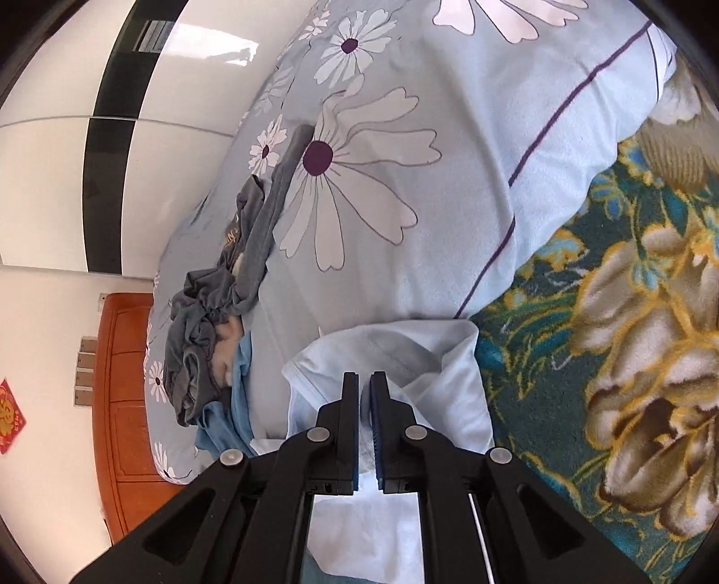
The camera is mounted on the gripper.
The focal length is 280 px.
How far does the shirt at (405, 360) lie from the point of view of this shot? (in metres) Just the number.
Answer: 0.153
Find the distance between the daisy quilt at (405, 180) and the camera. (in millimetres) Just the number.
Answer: 128
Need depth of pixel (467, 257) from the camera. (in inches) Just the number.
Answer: 4.8
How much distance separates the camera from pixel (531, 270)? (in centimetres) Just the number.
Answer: 12.6
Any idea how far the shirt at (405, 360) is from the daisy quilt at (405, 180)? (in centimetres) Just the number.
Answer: 9.8
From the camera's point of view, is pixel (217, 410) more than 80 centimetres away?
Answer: no
